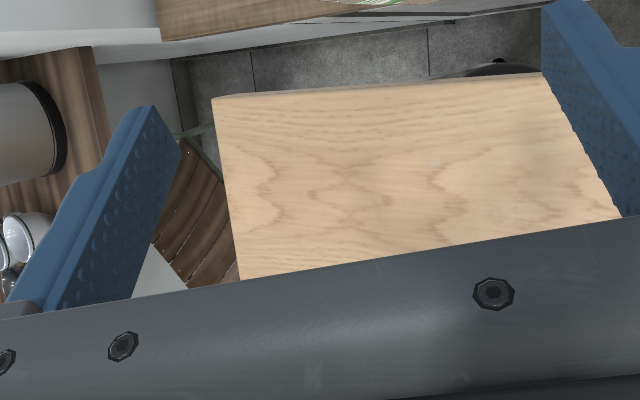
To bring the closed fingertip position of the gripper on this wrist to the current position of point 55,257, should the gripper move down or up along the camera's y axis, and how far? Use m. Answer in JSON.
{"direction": "down", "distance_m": 0.045}

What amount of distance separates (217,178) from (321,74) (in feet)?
1.635

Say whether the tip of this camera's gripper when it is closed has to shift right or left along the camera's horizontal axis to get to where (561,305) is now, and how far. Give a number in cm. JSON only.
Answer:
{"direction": "right", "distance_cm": 2.1}

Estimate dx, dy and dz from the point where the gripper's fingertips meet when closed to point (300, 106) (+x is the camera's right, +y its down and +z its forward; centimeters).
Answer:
(-2.5, -5.9, 35.5)

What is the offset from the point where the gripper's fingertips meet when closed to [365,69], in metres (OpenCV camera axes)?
(0.120, -0.329, 1.284)

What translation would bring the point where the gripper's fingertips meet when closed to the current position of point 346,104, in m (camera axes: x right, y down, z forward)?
(0.019, -0.055, 0.325)

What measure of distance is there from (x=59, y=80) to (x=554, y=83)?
769 millimetres

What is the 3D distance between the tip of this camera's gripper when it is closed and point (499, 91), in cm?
28.3

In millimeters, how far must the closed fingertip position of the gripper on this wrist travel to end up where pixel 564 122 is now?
285

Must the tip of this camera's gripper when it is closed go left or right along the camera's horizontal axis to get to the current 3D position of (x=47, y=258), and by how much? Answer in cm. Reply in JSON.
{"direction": "left", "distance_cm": 6.6}

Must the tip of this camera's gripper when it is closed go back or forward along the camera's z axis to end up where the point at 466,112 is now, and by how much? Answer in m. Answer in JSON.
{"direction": "forward", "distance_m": 0.264}

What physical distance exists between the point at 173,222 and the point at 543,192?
1.143 m

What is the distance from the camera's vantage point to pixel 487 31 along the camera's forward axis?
1225 millimetres

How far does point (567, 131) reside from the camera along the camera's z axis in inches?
14.84

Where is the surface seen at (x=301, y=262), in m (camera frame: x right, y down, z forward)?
(-0.020, 0.068, 0.565)

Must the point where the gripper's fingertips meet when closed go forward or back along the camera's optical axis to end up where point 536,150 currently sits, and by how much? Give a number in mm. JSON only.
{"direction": "forward", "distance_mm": 242}

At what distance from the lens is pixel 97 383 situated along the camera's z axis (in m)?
0.069

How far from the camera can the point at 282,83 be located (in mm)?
1610

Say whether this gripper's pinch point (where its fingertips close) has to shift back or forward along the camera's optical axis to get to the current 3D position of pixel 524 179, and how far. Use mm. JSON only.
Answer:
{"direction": "forward", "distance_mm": 253}

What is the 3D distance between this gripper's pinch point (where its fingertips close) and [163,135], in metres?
0.056
